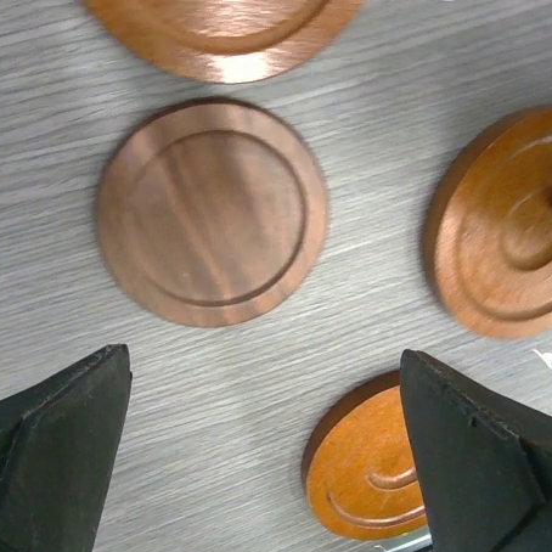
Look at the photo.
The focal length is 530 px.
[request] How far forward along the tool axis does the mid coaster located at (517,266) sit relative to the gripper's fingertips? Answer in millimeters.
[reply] Something like 86 mm.
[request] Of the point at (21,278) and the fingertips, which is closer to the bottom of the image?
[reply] The fingertips are closer to the bottom edge than the point at (21,278).
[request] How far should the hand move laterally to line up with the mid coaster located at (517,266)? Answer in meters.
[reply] About 0.12 m right, I think.
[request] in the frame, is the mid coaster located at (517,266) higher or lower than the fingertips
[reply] In the frame, the mid coaster located at (517,266) appears higher than the fingertips.
